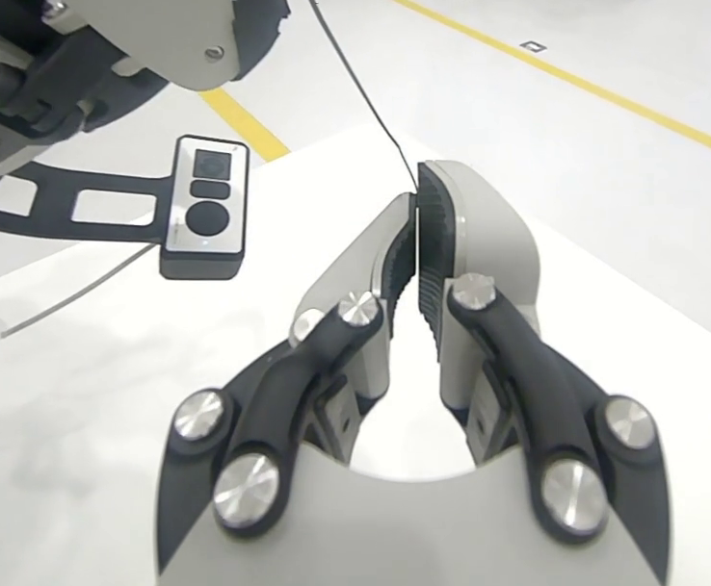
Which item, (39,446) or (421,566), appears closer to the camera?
(421,566)

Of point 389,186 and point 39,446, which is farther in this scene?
point 389,186

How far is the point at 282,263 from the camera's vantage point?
1.359 feet

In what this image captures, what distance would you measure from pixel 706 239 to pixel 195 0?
5.487ft

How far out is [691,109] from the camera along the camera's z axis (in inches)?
66.71

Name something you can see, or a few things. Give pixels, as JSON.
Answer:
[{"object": "strap", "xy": [347, 67]}]

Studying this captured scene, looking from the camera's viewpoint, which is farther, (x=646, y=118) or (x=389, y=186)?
(x=646, y=118)

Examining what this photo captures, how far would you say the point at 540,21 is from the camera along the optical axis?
2.273 metres

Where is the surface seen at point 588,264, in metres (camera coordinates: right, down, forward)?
(0.227, -0.028, 0.396)

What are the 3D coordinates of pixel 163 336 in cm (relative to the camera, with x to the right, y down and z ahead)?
(-14.5, 2.6, 37.2)

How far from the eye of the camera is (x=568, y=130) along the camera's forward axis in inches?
63.55

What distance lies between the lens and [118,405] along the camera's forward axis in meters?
0.342

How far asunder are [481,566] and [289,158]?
495 millimetres

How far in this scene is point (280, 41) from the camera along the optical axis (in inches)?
81.36

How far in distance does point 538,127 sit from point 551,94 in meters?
0.319

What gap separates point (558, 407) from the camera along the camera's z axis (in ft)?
0.225

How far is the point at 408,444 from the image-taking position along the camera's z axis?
0.322 metres

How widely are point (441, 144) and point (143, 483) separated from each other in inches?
59.39
